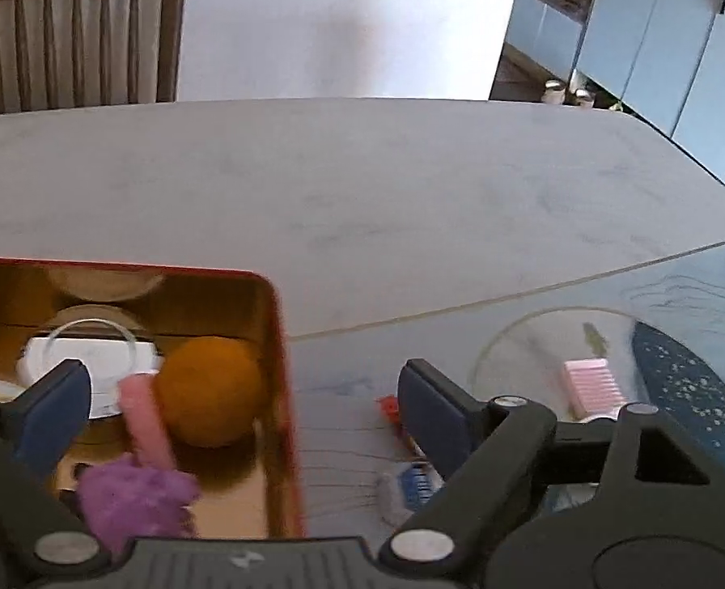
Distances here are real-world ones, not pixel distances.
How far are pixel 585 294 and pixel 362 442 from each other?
232 millimetres

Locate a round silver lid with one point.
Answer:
(91, 349)

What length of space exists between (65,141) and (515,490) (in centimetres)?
49.4

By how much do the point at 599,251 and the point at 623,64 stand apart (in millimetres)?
2313

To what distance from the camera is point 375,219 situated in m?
0.47

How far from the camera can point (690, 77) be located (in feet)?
6.80

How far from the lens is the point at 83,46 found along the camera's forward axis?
37.64 inches

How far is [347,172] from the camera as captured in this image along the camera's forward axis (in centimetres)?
50.8

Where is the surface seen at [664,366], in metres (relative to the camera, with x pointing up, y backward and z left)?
(-0.058, -0.411, -0.227)

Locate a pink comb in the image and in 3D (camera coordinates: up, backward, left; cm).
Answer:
(592, 390), at (-6.4, -37.1, -15.1)

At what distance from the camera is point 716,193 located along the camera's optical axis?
65.2 centimetres

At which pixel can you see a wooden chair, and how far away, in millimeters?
[62, 34], 925 millimeters

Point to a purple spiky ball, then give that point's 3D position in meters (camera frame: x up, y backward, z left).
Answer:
[131,495], at (-0.080, -0.213, 0.085)

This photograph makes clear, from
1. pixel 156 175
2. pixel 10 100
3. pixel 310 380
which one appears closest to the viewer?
pixel 310 380

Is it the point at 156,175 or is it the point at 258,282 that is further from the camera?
the point at 156,175

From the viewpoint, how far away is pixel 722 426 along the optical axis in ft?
1.24

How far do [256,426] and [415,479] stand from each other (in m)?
0.08

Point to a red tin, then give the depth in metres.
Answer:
(273,336), 0.290 metres

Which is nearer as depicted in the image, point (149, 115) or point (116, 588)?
point (116, 588)

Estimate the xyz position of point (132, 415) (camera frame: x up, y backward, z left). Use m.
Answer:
(-0.056, -0.253, 0.100)

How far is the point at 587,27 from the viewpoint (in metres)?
2.49

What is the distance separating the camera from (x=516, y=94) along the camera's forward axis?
2690mm
